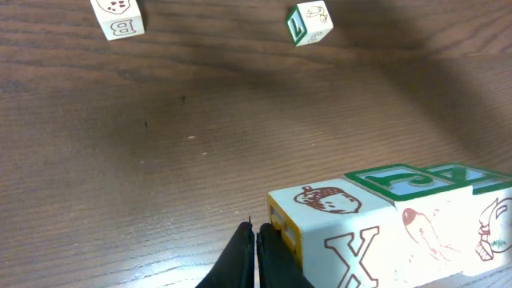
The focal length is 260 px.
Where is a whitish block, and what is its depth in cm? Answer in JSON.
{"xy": [308, 21], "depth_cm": 24.0}
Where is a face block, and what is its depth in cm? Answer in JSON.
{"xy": [337, 221], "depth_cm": 8.1}
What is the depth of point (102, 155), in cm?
20.2
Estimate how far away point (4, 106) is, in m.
0.187
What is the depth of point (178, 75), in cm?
22.7
